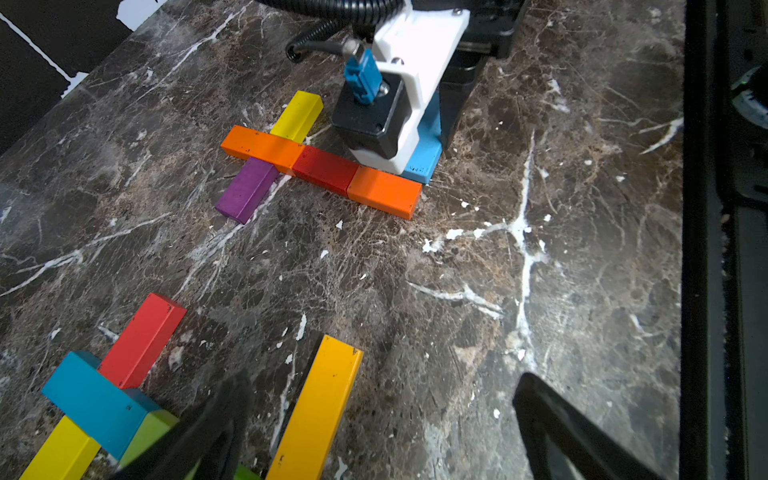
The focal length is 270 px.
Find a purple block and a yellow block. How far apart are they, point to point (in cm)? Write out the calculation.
Purple block: pixel (249, 187), depth ≈ 25.3 cm
Yellow block: pixel (313, 424), depth ≈ 17.1 cm
Gap across the image ≈ 17.3 cm
Depth gap = 25.3 − 17.1 = 8.2 cm
Distance = √(gap across the image² + depth gap²) = √(17.3² + 8.2²) = 19.1 cm
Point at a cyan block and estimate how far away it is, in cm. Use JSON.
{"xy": [108, 411], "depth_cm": 18.8}
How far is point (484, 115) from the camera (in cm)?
27.2
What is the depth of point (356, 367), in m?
0.182
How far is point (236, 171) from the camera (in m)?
0.281
